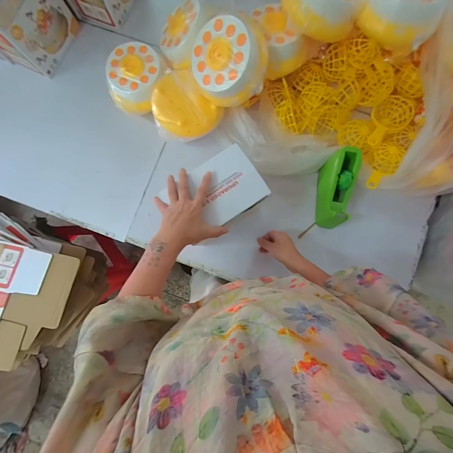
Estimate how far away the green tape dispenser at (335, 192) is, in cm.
63.6
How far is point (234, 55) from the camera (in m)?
0.513
